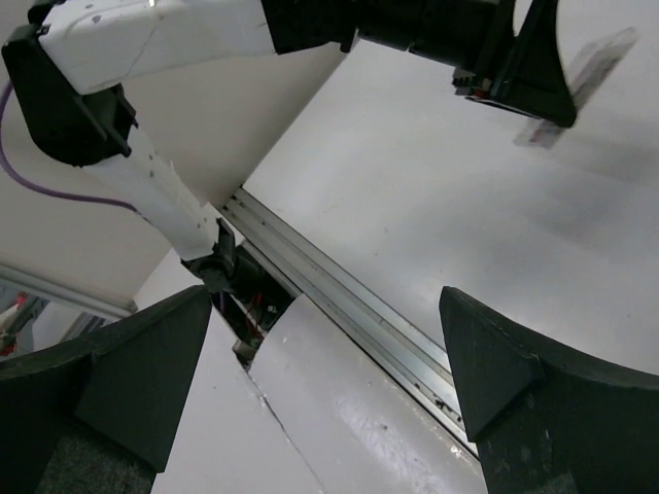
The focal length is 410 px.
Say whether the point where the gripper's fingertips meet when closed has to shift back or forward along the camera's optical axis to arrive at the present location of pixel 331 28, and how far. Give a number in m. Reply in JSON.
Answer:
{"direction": "forward", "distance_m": 0.183}

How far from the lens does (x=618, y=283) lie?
40.2 cm

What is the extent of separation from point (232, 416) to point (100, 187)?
0.486m

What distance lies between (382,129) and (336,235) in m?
0.209

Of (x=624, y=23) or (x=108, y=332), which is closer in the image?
(x=108, y=332)

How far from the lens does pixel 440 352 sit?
0.473 m

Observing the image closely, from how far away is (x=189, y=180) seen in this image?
85.1cm

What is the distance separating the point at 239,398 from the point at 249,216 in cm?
35.1

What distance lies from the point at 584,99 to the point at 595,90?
0.019 metres

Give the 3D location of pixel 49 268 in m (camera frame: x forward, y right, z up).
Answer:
(0.754, -0.545, -0.045)

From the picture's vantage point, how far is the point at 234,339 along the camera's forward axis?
669mm

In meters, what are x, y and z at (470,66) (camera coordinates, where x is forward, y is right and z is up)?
(0.357, 0.117, 0.158)

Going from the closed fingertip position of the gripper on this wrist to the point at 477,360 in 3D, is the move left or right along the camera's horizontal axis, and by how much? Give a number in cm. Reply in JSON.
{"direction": "right", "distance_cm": 4.4}

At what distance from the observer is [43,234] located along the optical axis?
0.723m

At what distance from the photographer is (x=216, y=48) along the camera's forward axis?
13.35 inches

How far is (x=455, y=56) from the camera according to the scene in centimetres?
35.3

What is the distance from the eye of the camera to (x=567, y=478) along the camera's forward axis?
0.232 ft

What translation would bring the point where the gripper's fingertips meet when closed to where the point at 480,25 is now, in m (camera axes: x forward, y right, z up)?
(0.183, 0.123, 0.201)

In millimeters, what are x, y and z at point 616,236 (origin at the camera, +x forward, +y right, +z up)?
(422, 293, 8)

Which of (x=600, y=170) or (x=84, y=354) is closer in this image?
(x=84, y=354)

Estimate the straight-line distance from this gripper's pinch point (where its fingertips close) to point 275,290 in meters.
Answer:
0.520

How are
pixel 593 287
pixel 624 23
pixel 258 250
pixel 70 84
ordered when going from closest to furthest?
pixel 70 84 < pixel 593 287 < pixel 624 23 < pixel 258 250

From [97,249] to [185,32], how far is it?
2.024ft

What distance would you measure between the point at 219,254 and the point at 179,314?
473 mm

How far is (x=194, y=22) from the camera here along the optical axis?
1.052ft

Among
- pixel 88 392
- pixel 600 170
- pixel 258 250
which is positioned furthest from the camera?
pixel 258 250

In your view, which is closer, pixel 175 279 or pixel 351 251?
pixel 351 251
